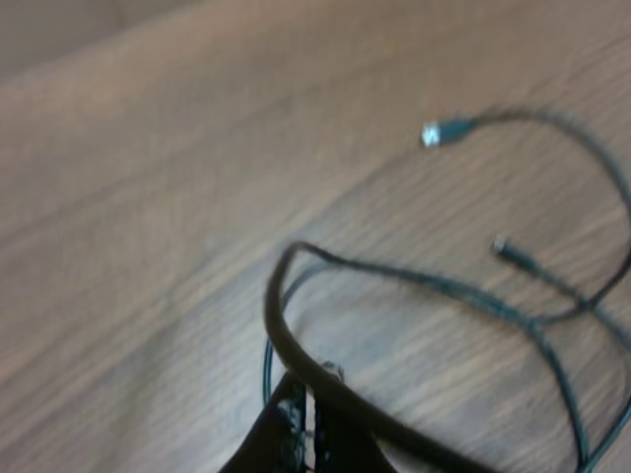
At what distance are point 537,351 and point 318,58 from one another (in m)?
0.30

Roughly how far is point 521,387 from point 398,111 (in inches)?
9.06

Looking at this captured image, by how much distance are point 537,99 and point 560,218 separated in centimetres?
11.8

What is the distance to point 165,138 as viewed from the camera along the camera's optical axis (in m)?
0.36

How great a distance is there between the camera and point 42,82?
1.269 ft

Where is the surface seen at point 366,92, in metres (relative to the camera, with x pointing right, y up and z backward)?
(0.044, 0.124, -0.378)

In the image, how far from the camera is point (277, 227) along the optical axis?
1.049 feet

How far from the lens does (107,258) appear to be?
1.018 ft

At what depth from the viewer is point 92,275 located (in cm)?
30.4

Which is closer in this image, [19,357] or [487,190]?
[19,357]

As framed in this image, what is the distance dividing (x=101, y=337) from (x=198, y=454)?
99 mm

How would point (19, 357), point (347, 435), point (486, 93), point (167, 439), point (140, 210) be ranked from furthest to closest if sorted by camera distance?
point (486, 93) > point (140, 210) > point (19, 357) > point (167, 439) > point (347, 435)

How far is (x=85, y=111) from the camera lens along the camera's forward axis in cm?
37.1

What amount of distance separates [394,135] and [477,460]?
239mm

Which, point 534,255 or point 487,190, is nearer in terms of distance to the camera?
point 534,255

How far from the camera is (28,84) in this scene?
0.39 metres

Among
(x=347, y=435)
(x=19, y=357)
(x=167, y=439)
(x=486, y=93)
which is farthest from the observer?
(x=486, y=93)

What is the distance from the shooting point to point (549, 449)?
0.832 feet

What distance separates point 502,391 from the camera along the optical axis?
268 mm

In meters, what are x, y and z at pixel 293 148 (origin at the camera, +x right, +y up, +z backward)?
(-0.018, 0.070, -0.351)

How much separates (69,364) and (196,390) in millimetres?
84

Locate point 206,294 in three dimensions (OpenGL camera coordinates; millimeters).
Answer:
(-74, -39, -297)

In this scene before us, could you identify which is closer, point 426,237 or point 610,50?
point 426,237
